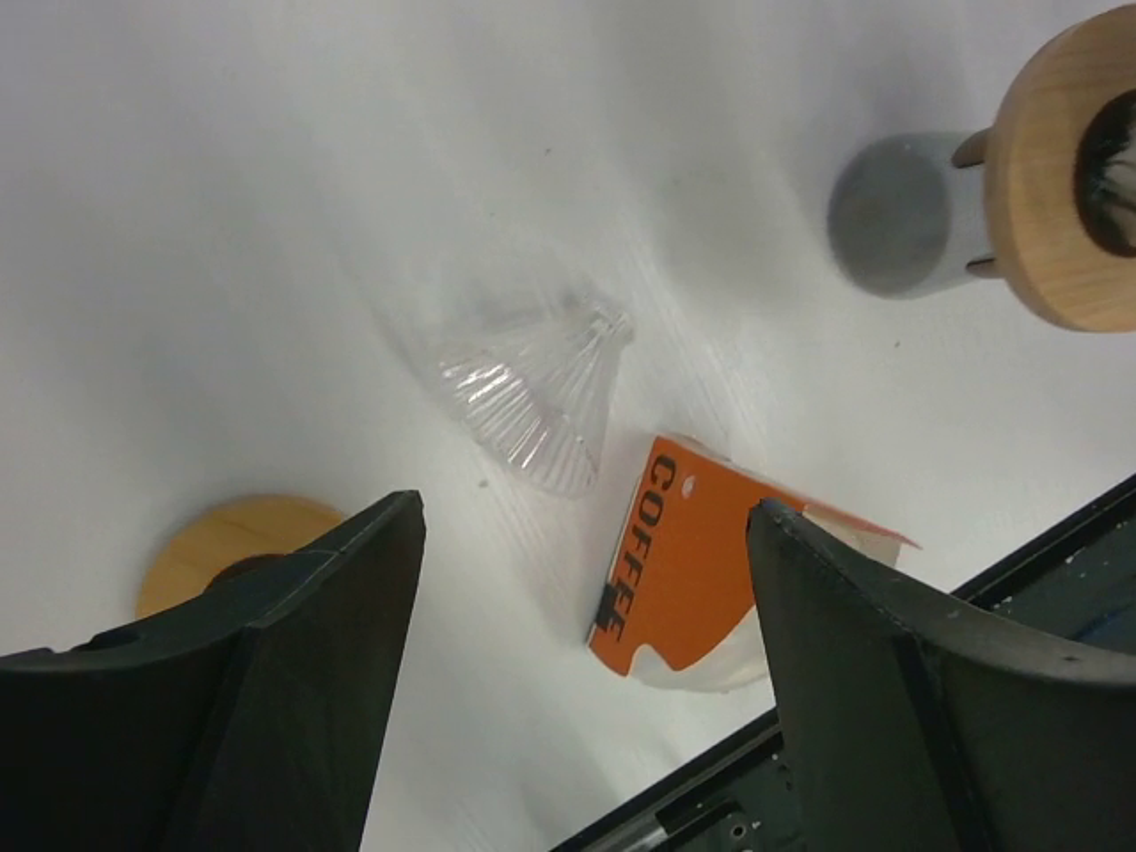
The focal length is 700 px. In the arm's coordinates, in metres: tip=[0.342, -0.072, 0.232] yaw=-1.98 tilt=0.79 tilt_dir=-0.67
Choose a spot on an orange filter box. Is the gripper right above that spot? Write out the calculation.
Orange filter box: at (677, 599)
Where the gripper would land: (483, 420)
Offset right in the image ≈ 0.080 m
Offset up in the image ≈ -0.080 m
Image right, in the arm's axes = (cos(yaw), sin(yaw)) = (cos(-1.98), sin(-1.98)) = (-0.398, -0.917)
Image up, in the arm's axes = (-sin(yaw), cos(yaw)) = (0.917, -0.398)
Move = offset right × image right + offset up × image up = 0.080 × (-0.398, -0.917) + (-0.080) × (0.917, -0.398) = (-0.105, -0.042) m
New position = tip + move = (0.342, -0.072) + (-0.105, -0.042) = (0.237, -0.114) m
Length of the move = √((-0.105)² + (-0.042)²) = 0.113 m
Lined up (within 0.02 m)? 0.113 ≥ 0.02, so no
